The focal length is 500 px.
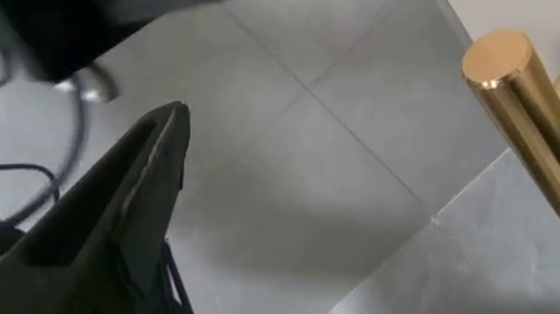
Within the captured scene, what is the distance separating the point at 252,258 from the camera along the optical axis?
31.85 inches

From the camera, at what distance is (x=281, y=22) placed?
1.908ft

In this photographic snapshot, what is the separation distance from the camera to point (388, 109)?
2.340ft

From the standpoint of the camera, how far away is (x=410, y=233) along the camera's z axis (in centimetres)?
87.7

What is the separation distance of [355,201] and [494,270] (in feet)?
0.802

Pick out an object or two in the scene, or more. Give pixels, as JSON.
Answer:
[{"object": "handle", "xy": [557, 146]}]

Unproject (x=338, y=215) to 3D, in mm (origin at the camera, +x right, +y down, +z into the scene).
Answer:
(95, 93, 809)

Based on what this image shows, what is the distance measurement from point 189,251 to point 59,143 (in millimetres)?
250

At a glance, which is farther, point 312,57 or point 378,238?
point 378,238

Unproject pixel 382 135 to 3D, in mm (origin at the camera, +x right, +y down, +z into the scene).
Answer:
(154, -32, 736)

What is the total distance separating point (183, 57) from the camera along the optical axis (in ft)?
1.902

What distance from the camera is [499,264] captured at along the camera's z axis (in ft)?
2.489

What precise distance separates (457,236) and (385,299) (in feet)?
0.551

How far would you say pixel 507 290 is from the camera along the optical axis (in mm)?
734

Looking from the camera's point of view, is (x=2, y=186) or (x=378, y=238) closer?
(x=2, y=186)

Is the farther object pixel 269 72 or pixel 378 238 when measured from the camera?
pixel 378 238

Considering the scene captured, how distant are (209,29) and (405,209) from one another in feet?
1.520

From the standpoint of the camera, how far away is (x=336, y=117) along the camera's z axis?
2.286 feet
